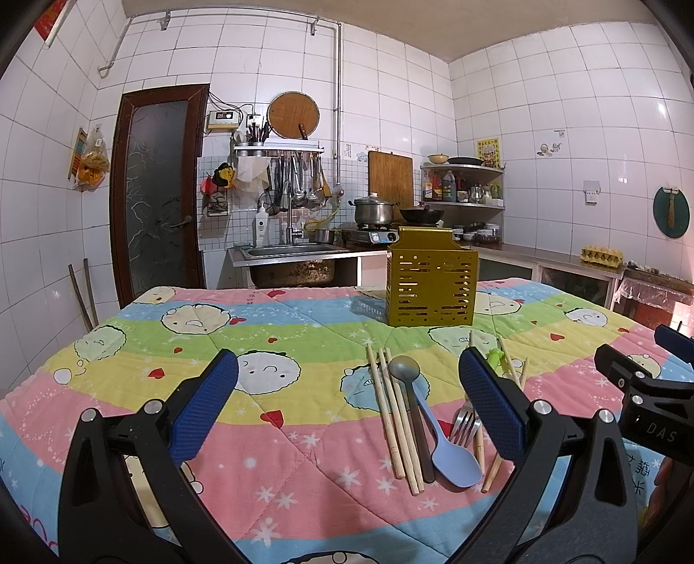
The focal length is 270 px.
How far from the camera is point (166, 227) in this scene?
4.582 ft

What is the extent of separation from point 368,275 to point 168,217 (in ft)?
4.23

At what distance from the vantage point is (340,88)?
65.71 inches

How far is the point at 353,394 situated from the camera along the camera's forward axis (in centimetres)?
26.3

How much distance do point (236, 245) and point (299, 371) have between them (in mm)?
1493

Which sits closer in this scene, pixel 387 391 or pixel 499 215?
pixel 387 391

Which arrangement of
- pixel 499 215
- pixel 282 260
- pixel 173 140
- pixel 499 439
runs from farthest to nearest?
pixel 499 215 → pixel 173 140 → pixel 282 260 → pixel 499 439

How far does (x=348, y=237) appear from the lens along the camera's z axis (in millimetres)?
1677

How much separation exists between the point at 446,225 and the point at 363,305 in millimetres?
2146

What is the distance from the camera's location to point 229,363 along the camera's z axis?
3.86 inches

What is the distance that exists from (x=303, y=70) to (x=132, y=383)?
2097 millimetres

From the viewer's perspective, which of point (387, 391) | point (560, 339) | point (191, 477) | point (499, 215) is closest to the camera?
point (191, 477)

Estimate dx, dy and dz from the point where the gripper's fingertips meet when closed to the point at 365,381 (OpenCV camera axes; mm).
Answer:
(21, 84, 157)

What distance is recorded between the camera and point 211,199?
133.6cm

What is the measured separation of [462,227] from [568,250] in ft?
3.36

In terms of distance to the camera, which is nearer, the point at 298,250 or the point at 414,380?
the point at 414,380

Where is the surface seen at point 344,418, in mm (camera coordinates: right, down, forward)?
(-2, 132, 224)

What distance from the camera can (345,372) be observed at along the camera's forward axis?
30.4cm

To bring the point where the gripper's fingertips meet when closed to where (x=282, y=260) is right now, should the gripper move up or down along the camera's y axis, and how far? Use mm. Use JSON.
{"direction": "up", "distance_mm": 103}

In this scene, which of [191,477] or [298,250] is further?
[298,250]

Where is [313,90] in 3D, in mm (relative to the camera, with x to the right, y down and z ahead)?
(-244, -1356, 1602)

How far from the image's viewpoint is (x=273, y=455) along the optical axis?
0.17 meters

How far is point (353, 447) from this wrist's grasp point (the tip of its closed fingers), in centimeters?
12.0

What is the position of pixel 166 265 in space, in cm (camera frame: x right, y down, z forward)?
(-115.8, -6.7, 144.1)

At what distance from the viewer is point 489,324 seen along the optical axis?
1.383 feet

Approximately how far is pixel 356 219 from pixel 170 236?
3.934 ft

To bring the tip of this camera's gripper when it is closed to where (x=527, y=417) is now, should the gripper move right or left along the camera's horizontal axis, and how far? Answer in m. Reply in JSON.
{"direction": "right", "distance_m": 0.054}
